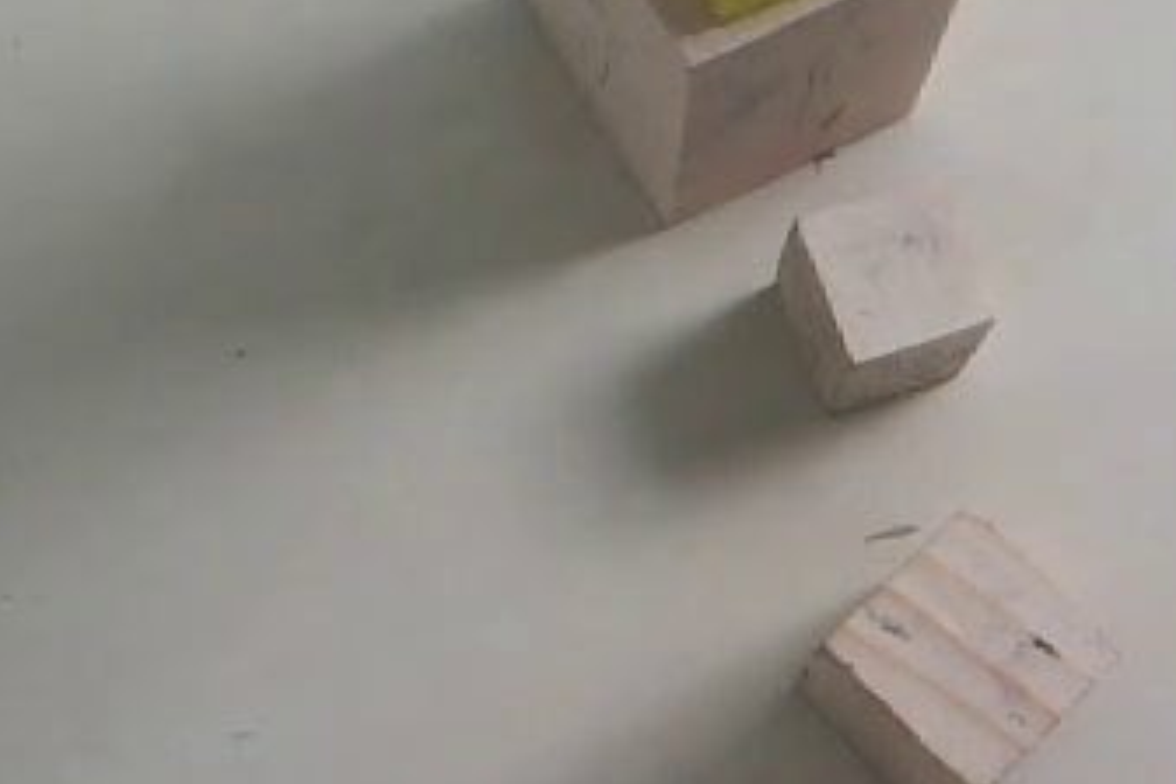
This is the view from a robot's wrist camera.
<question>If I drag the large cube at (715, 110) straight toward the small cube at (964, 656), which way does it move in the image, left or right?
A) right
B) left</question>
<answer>A</answer>
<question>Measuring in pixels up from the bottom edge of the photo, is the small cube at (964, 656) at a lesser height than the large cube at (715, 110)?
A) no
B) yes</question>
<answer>B</answer>
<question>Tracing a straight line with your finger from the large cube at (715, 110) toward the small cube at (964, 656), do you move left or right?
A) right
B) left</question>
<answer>A</answer>
